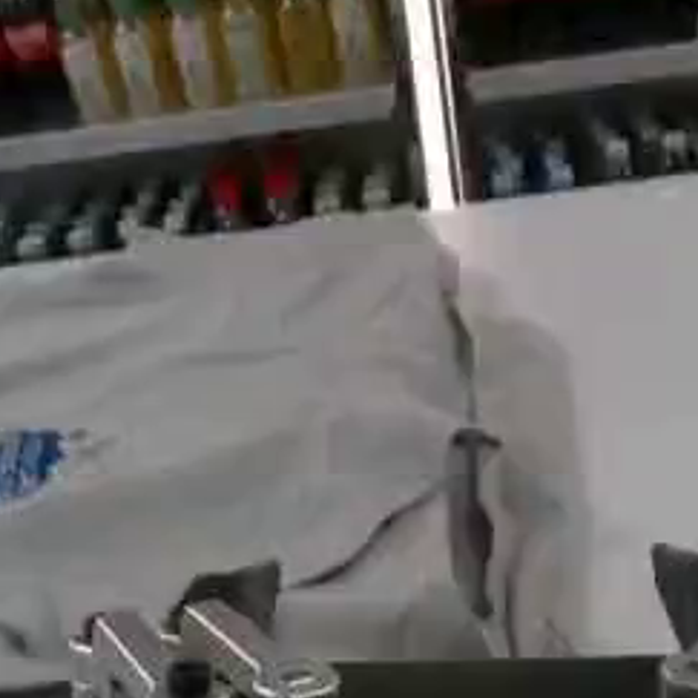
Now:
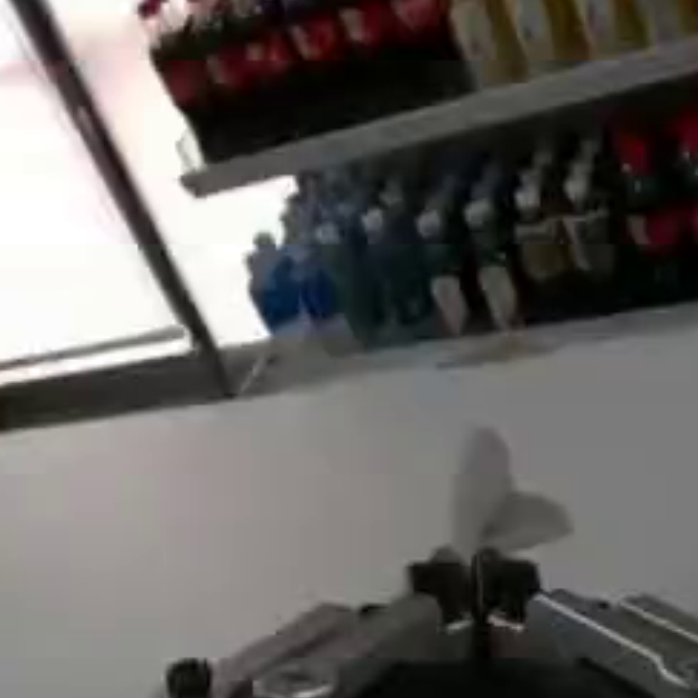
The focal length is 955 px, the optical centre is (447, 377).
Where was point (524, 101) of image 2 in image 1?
[128, 140]
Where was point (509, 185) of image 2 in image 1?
[112, 218]
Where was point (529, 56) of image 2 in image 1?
[135, 99]
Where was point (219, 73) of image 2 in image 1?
out of view
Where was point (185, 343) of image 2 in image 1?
out of view
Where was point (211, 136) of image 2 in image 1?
out of view
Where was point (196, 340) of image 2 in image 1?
out of view
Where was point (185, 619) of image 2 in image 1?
out of view
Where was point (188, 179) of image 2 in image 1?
out of view
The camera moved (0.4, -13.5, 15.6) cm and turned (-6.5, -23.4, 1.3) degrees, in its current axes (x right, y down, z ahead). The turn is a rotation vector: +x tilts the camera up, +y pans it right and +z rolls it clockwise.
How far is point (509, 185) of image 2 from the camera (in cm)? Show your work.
Same point in image 1: (112, 218)
Lens distortion: small
Corrected for the turn = (112, 218) rotated by (6.5, 23.4, -1.3) degrees = (508, 118)
Disparity in y = 118 - 185 = -67 px
Pixels from centre = 118 - 377 = -259 px
Depth = (focal length * move down - pixels from centre * move ahead) / disparity = (955 * (-13.5) - (-259) * 15.6) / (-67) = (-12892.5 - (-4040.4)) / (-67) = -8852.1 / (-67) = 132.1 cm
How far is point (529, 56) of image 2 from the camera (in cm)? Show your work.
Same point in image 1: (135, 99)
Lens distortion: small
Corrected for the turn = (135, 99) rotated by (6.5, 23.4, -1.3) degrees = (525, -5)
Disparity in y = -5 - 56 = -61 px
Pixels from centre = -5 - 377 = -382 px
Depth = (focal length * move down - pixels from centre * move ahead) / disparity = (955 * (-13.5) - (-382) * 15.6) / (-61) = (-12892.5 - (-5959.2)) / (-61) = -6933.3 / (-61) = 113.7 cm
